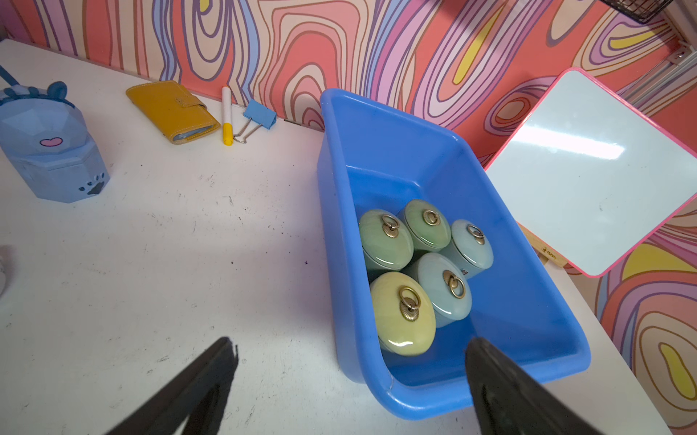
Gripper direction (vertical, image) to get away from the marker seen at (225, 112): down.
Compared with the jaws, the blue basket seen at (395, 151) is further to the right in the image.
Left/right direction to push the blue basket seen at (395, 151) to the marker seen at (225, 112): left.
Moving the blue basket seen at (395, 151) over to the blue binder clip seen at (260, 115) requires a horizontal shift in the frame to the left.
